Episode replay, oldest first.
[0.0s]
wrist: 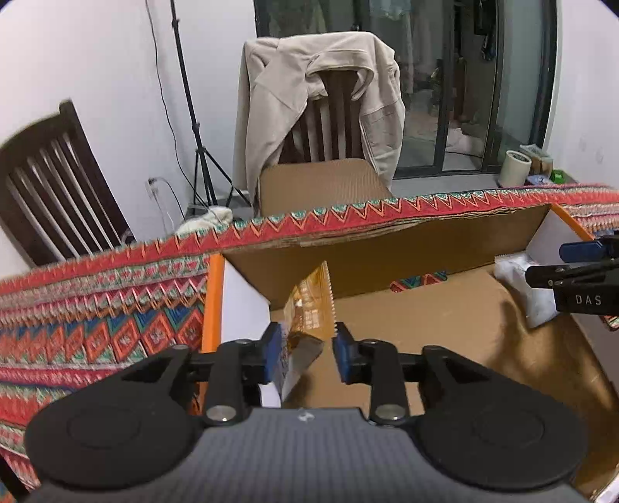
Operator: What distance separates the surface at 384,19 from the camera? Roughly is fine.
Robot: Roughly 1353mm from the viewpoint.
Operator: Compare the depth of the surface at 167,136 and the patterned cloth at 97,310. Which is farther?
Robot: The surface at 167,136 sits farther back.
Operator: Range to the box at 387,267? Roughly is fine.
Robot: 226mm from the camera.
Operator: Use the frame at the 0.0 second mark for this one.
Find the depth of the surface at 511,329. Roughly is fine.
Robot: I'd say 191mm.
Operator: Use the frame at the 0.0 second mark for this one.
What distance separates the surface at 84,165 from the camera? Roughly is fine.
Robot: Looks like 596mm.
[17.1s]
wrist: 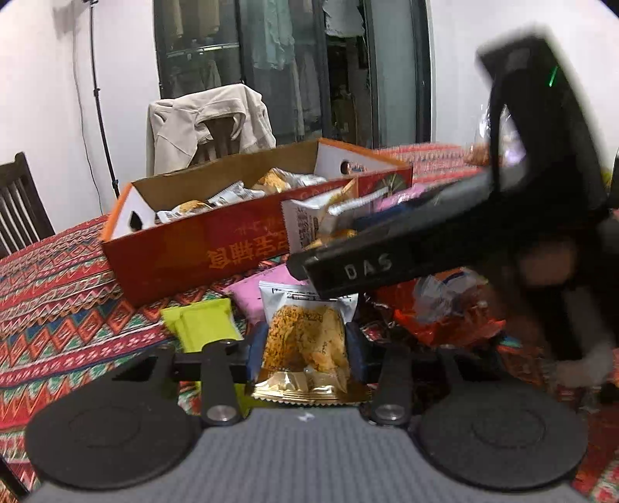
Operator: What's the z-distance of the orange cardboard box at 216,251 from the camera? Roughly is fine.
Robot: The orange cardboard box at 216,251 sits about 241mm away.
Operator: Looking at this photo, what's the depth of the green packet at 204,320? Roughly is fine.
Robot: Looks like 182mm.
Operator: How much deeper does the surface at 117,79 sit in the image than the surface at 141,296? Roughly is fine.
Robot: The surface at 117,79 sits 893mm further back.
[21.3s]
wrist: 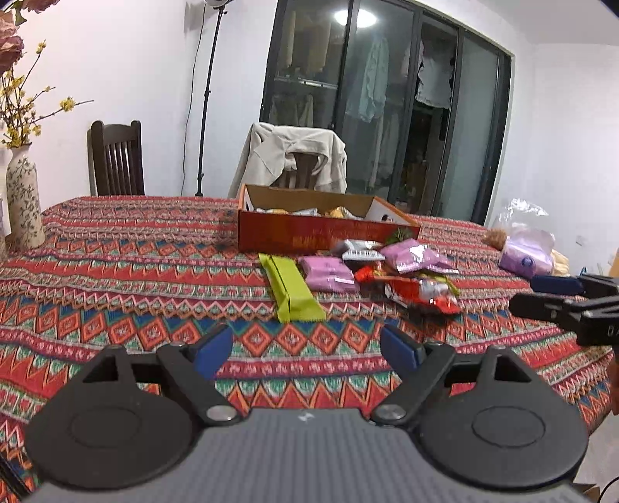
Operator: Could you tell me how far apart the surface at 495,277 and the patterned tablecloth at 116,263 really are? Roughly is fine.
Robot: About 679mm, straight-line.
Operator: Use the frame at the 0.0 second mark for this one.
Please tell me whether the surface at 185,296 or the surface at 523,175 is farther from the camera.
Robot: The surface at 523,175, I'd say.
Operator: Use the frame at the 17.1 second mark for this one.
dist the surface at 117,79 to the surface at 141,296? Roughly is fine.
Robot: approx 1635mm
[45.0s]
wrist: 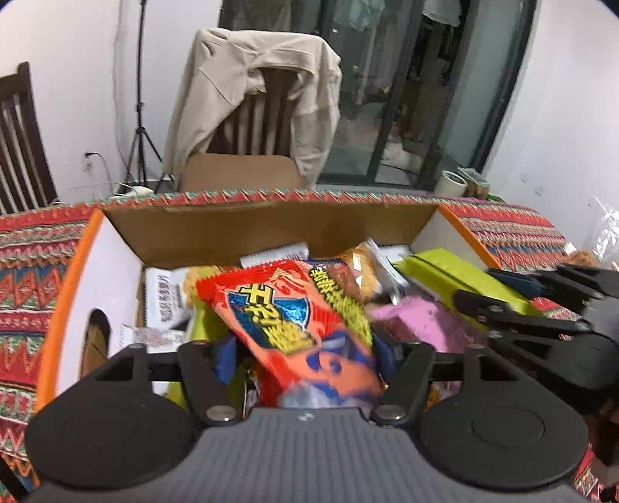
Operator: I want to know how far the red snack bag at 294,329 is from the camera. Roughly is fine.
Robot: Depth: 136mm.
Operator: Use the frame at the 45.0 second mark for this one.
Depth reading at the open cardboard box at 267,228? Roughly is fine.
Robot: Around 240mm.
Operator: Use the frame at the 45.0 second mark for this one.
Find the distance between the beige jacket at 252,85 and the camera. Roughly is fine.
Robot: The camera is 782mm from the beige jacket at 252,85.
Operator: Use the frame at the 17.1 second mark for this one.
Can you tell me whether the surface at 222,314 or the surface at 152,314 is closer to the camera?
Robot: It's the surface at 222,314.
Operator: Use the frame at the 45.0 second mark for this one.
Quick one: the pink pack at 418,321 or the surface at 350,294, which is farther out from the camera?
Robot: The pink pack at 418,321, by depth.
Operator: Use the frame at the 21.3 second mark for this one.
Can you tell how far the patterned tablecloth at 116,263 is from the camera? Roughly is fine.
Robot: Approximately 357mm.
